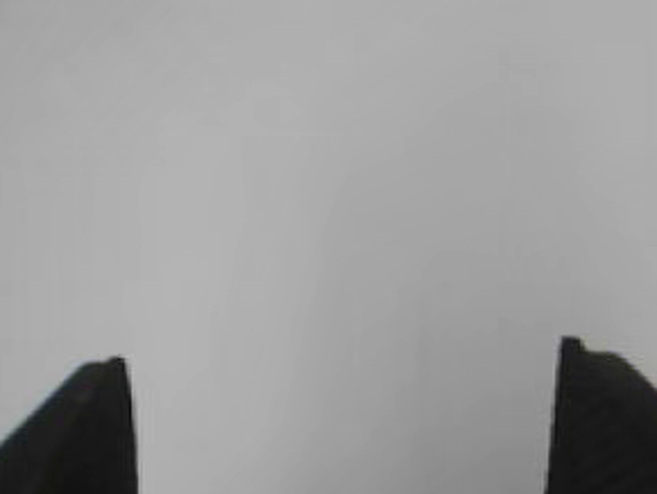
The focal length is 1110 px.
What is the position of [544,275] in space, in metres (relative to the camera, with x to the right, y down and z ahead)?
(0.076, 0.010, 0.387)

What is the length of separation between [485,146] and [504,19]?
66mm

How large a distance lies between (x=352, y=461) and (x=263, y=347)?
1.91 inches

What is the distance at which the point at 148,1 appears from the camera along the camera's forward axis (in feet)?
1.49

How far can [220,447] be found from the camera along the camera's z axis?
0.35 m

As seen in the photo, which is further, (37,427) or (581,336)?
(581,336)

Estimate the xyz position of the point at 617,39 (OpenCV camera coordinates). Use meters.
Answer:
(0.117, -0.084, 0.445)

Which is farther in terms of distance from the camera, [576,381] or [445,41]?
[445,41]

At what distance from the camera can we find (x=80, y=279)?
384mm

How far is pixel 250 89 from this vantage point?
1.414 ft

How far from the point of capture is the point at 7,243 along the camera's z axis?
39.1cm

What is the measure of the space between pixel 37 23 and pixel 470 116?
0.579ft

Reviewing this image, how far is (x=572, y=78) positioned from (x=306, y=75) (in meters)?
0.10

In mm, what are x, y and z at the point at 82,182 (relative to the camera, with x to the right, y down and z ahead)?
(-89, -24, 406)

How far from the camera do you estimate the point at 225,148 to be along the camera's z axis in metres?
0.42

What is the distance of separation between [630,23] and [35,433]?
1.298ft

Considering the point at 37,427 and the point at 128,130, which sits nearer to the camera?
the point at 37,427

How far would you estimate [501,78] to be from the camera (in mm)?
434

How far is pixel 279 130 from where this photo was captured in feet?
1.38

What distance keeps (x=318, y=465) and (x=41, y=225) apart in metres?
0.13

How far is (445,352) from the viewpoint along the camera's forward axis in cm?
37.2
